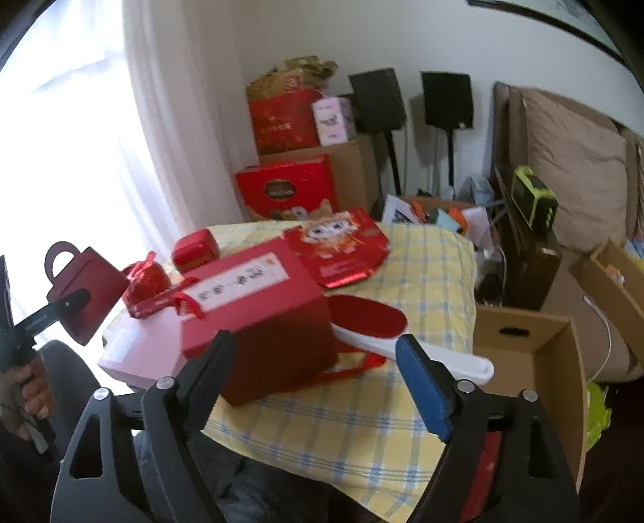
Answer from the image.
Check: point (x=389, y=448) nearer than 110 mm to camera?
=> no
which one is more distant point (x=457, y=227) or point (x=283, y=193)
Use a full sentence.
=> Between point (x=457, y=227) and point (x=283, y=193), the object deeper in the scene is point (x=283, y=193).
what is distance of point (x=260, y=201) to the camera
Roughly is fine. Use a full sentence.
=> The depth of point (x=260, y=201) is 837 mm.
